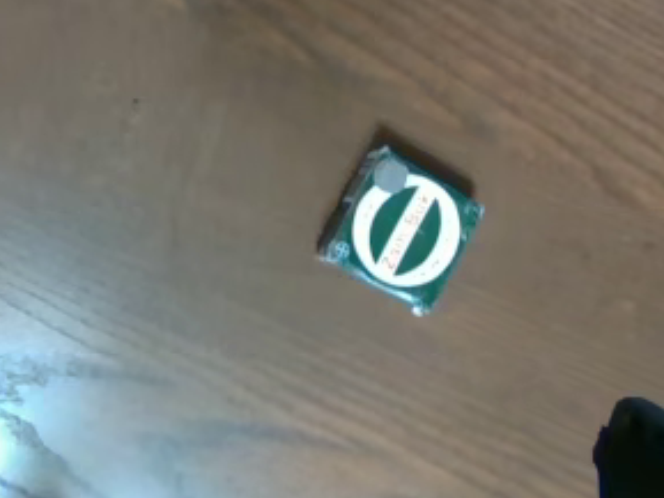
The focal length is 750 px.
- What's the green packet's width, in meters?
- Around 0.065m.
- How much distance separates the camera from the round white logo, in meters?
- Around 0.376m.
